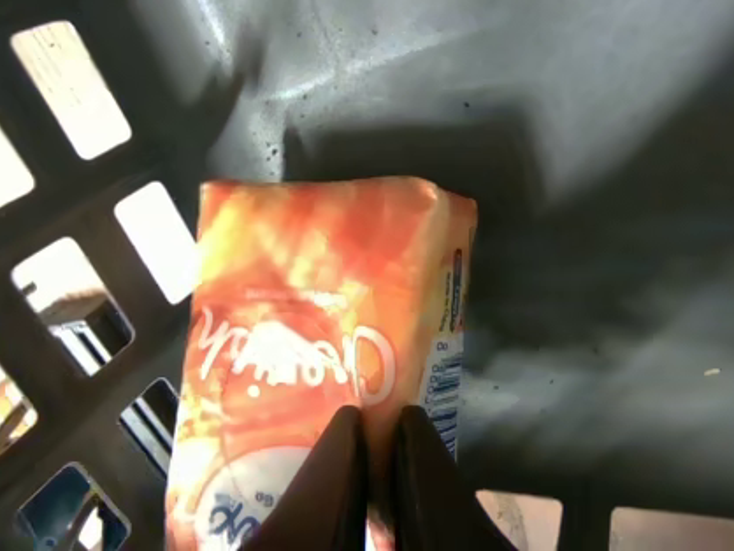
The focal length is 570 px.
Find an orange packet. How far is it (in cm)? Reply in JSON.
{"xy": [318, 323], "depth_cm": 9.3}
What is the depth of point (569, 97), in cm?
9.6
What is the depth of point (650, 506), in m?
0.115
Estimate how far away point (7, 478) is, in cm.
9.8
